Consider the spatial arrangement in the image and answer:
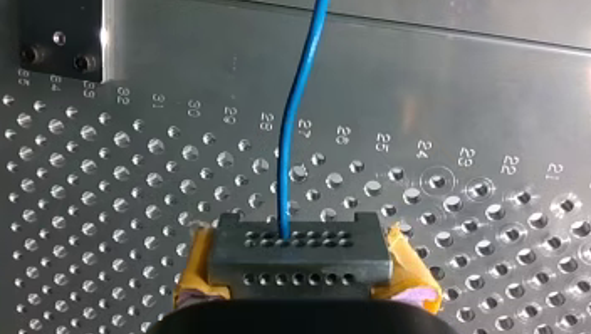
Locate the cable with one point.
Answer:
(291, 111)

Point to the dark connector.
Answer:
[301,250]

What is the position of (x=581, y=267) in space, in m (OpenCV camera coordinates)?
(0.141, 0.050, 0.251)

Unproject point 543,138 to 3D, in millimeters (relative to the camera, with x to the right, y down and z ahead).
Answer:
(114, -13, 236)

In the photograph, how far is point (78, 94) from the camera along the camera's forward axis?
27.7 cm

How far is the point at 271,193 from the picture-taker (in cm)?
27.2

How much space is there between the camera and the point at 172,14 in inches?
9.97

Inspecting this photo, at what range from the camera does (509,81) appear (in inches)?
9.12

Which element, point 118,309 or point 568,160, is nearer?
point 568,160

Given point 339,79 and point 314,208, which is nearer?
point 339,79

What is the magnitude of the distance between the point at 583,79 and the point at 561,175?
4.5cm

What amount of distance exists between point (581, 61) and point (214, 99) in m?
0.172

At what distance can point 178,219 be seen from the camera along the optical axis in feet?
0.947

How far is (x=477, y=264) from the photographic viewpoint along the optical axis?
261mm

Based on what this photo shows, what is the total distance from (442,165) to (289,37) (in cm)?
9.7

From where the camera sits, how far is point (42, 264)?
31.8 cm

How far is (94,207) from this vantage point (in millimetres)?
297

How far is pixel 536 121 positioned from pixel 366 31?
8.8 centimetres

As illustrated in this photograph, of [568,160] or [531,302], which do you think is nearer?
[568,160]
